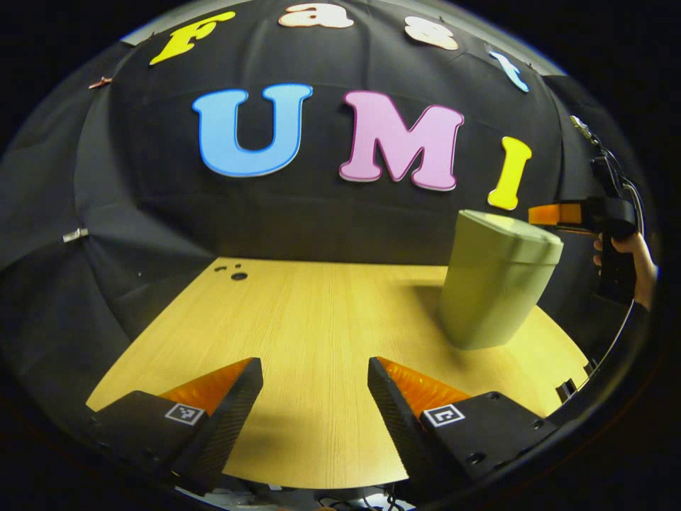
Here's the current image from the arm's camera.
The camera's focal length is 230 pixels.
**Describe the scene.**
A gripper with two orange-and-black fingers points across a light wooden table with a pale green bin on its right side. Behind it, a black cloth backdrop displays colorful letters spelling "Fast UMI". At the right edge, a hand holds another black device with an orange tip near the bin.

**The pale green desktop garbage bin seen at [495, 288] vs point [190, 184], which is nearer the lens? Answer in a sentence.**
Between the pale green desktop garbage bin seen at [495, 288] and point [190, 184], the one that comes first in depth is the pale green desktop garbage bin seen at [495, 288].

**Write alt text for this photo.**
Fisheye view from a gripper facing a wooden table and a black backdrop with colorful letters reading "Fast UMI".

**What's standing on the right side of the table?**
A pale green lidded bin

